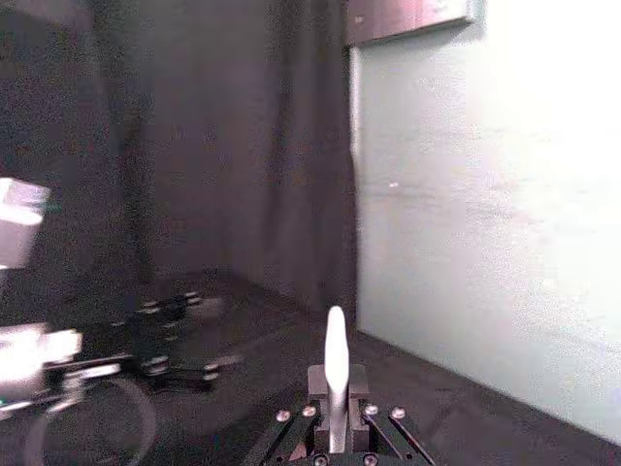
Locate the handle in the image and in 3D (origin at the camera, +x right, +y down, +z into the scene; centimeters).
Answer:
(337, 362), at (1.1, 4.9, 14.7)

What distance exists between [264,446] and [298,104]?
799 mm

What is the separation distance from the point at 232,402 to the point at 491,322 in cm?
53.8

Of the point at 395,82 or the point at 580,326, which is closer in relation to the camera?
the point at 580,326

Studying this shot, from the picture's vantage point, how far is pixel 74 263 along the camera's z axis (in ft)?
2.29

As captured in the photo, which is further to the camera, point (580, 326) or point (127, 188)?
point (127, 188)

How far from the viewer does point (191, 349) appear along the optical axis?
54.2cm

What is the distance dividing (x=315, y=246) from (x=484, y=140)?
1.414ft

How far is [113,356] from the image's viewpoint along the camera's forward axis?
30.6 centimetres

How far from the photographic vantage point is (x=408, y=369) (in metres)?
0.48

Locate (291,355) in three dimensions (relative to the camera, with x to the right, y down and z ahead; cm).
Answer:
(-2.5, 16.6, 51.9)

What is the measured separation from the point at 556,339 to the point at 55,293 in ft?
2.94

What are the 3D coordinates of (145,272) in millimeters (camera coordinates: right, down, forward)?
(-340, 80, 787)

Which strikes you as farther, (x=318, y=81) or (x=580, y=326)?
(x=318, y=81)

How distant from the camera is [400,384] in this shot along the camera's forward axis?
45.2 cm

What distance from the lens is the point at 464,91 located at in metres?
0.69

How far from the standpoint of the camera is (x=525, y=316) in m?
0.69

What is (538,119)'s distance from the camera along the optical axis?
61.9 cm
